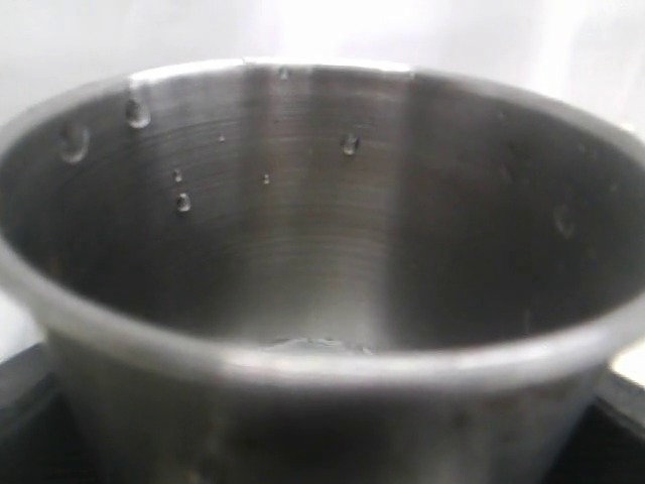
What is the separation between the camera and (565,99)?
12.19 inches

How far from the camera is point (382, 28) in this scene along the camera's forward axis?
229 mm

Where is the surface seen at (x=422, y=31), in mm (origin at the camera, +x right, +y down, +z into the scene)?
(49, -90, 240)

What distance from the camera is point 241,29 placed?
20.2 centimetres

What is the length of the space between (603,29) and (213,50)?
0.763ft

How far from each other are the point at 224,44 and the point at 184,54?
1.6 centimetres

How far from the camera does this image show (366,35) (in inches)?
8.96

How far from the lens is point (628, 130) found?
13.90 inches

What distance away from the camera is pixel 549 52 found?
0.931 ft

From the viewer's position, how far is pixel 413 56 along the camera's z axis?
0.245 metres

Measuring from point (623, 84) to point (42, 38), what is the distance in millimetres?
332

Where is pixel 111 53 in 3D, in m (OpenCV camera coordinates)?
(-0.078, -0.061, 0.186)

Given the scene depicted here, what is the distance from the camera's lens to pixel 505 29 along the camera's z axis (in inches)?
10.28

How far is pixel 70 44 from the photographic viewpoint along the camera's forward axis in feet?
0.586

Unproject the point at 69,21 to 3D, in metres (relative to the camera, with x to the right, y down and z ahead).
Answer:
(-0.088, -0.069, 0.175)

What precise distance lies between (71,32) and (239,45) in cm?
6.2
